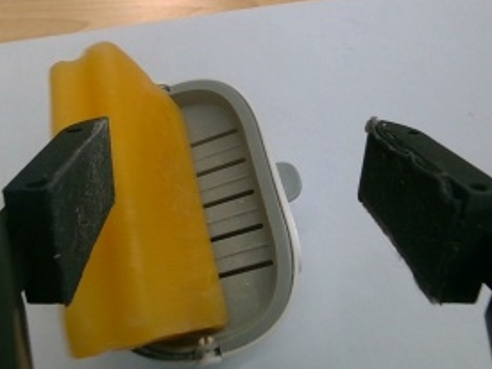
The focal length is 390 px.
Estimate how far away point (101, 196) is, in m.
0.10
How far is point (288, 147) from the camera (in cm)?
24.9
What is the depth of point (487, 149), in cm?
27.4
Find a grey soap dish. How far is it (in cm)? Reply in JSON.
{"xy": [247, 185], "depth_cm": 19.1}
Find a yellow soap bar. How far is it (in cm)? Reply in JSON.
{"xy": [147, 300], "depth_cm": 12.2}
